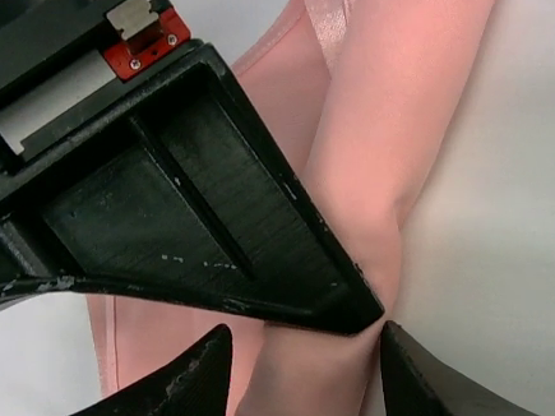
**Question:** How far are the tips of the gripper jaws from the napkin @ x=402, y=92? A rough figure will do.
**Answer:** 7 cm

